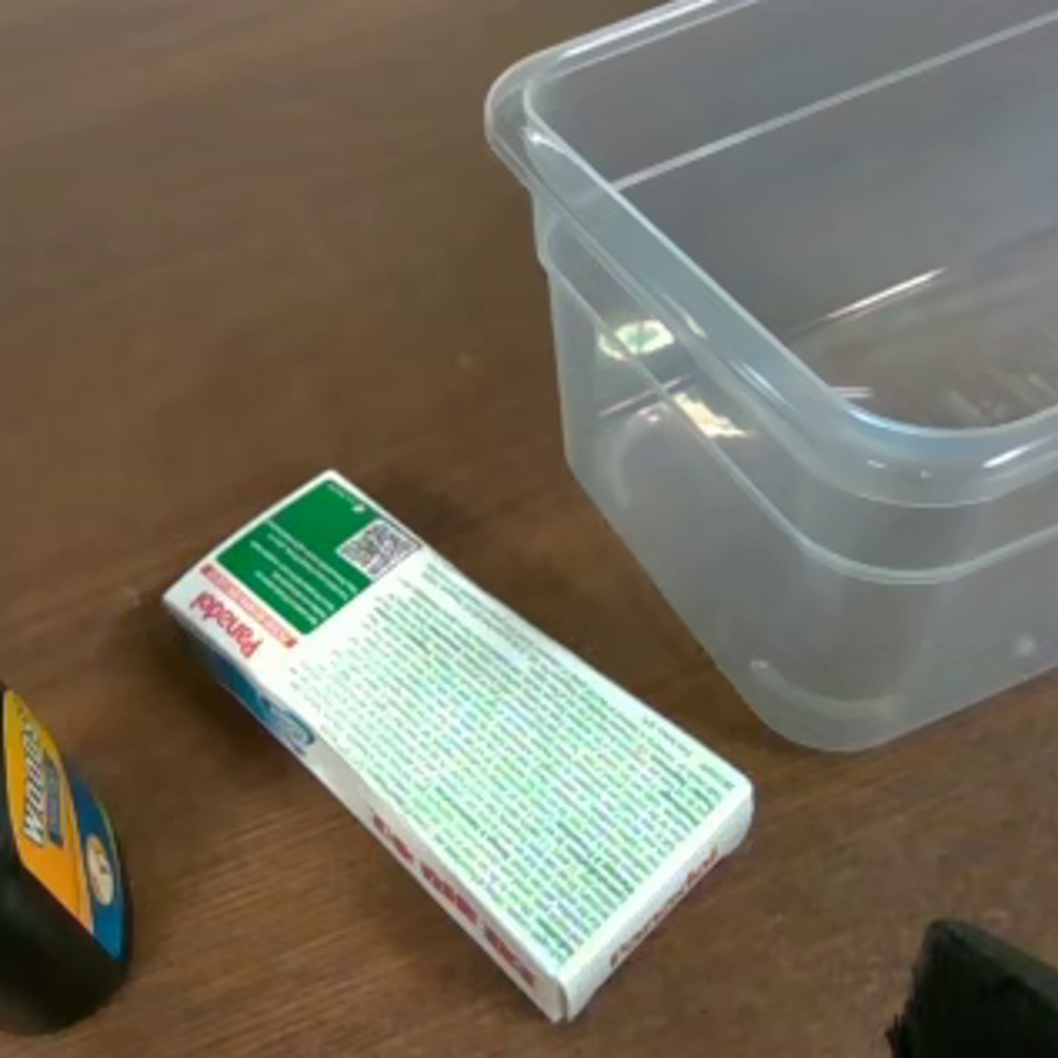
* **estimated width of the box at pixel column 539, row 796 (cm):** 5.1
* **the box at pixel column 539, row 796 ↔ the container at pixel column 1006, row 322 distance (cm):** 20.0
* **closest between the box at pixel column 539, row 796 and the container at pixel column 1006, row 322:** box
